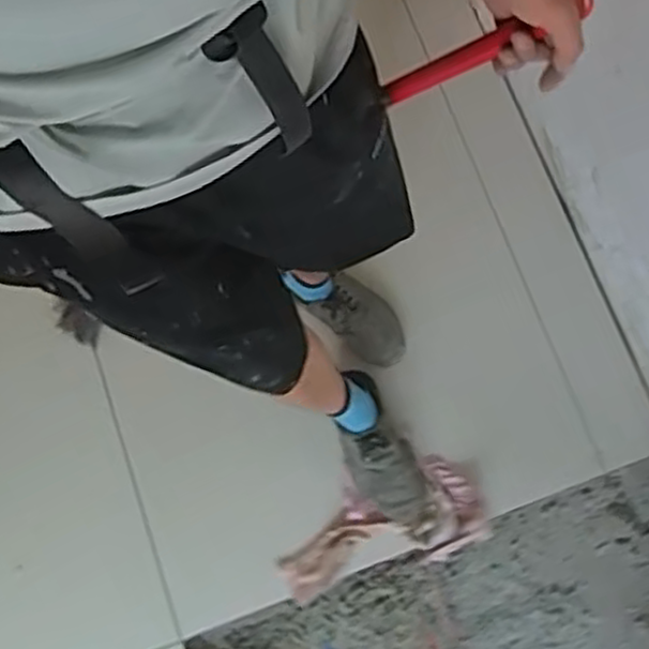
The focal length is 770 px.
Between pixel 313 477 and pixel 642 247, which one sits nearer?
pixel 642 247

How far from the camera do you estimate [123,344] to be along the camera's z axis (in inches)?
53.72

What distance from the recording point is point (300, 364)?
0.915 metres

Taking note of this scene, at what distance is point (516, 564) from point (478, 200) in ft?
2.000

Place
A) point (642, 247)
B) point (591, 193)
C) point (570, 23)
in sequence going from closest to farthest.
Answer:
point (570, 23) < point (642, 247) < point (591, 193)

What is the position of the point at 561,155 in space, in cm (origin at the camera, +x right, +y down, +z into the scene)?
(38.7, -27.5, 123.4)

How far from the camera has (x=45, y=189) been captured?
422 mm

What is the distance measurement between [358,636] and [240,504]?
0.938 ft

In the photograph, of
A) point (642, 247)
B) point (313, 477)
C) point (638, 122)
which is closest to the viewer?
point (638, 122)

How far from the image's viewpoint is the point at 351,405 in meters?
1.142

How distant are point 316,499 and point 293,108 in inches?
34.99

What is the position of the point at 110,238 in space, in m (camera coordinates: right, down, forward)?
(-0.118, -0.048, 0.453)

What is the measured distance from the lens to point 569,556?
1219mm

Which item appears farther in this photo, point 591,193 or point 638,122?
point 591,193

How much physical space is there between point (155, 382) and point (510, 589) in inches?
26.94

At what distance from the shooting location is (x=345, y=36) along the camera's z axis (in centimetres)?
55.3

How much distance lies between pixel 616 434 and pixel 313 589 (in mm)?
539

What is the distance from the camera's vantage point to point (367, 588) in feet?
4.072

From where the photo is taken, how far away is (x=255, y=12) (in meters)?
0.437

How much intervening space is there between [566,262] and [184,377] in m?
0.684

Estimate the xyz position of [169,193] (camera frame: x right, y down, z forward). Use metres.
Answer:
(-0.099, -0.085, 0.523)

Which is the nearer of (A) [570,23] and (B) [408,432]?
(A) [570,23]

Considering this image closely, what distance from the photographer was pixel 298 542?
1.249 meters
